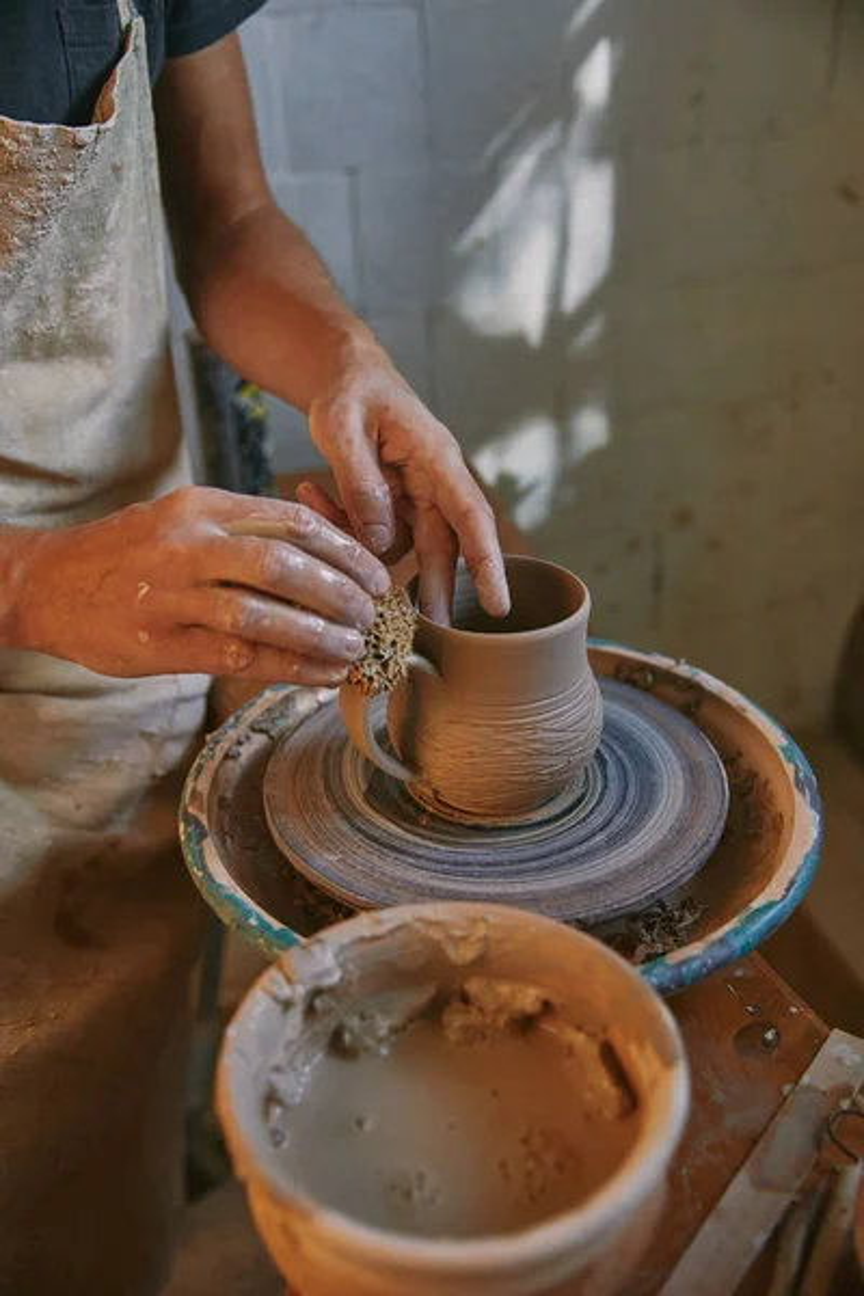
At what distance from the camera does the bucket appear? Depth: 70.7 cm.
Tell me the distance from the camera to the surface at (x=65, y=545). It's about 86.2 cm away.
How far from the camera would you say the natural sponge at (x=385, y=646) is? The natural sponge at (x=385, y=646) sits about 85.8 cm away.
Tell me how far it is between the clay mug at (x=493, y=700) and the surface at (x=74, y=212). 37.3 cm
